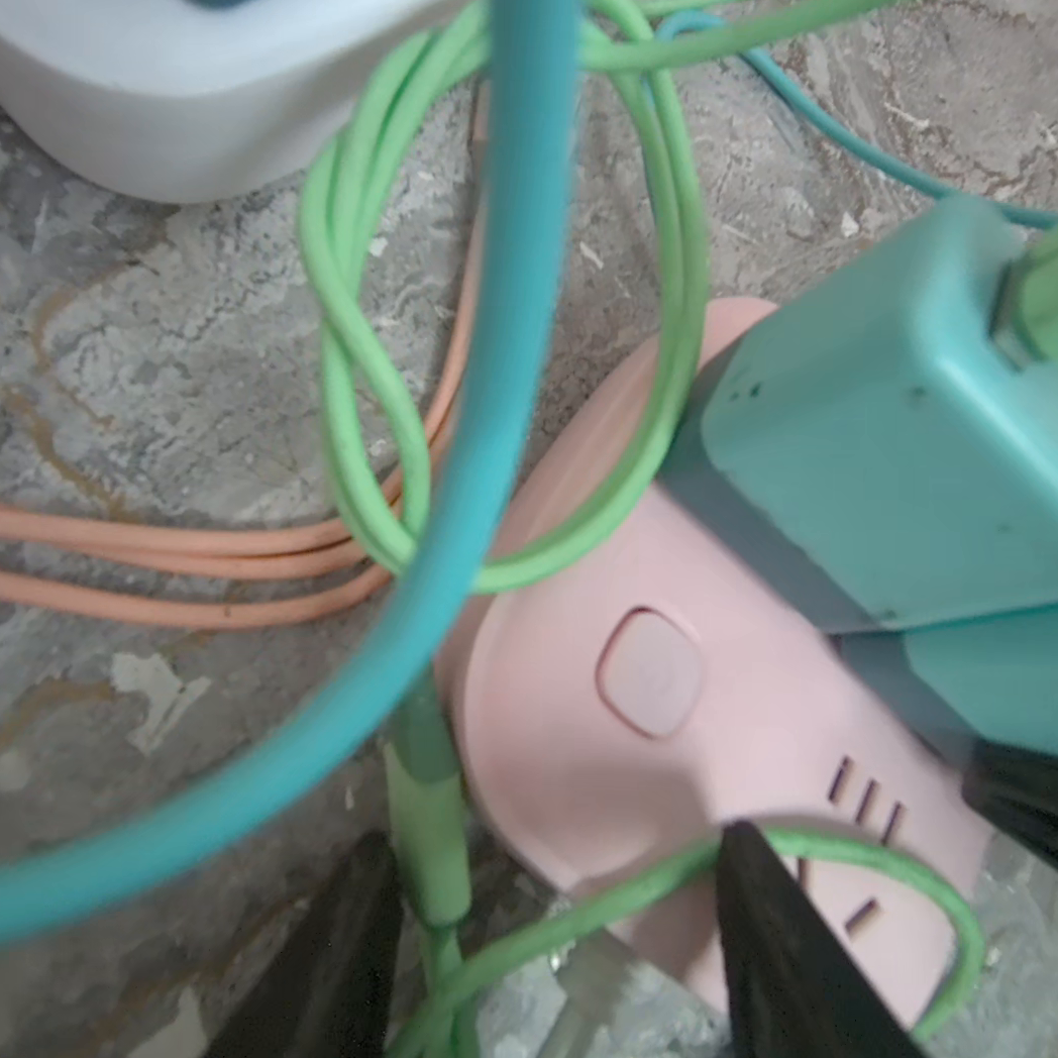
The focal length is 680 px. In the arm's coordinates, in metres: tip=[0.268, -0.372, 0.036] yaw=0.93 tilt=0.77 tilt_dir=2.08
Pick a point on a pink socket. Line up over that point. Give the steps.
Pink socket: pixel (653, 765)
Spot straight below the gripper: (551, 866)
Gap right in the image ≈ 0.014 m
Gap up in the image ≈ 0.012 m
Image right, in the arm's axes = (cos(yaw), sin(yaw)) = (cos(0.93), sin(0.93)) = (0.598, 0.802)
Image up, in the arm's axes = (-sin(yaw), cos(yaw)) = (-0.802, 0.598)
Move = gap right * image right + gap up * image up = 0.014 * (0.598, 0.802) + 0.012 * (-0.802, 0.598) = (-0.001, 0.018) m
Target = tip + move = (0.268, -0.372) + (-0.001, 0.018) = (0.267, -0.354) m
Distance to move = sqrt((-0.001)^2 + 0.018^2) = 0.018 m
Lined up before moving (within 0.02 m)? 0.018 < 0.02, so yes
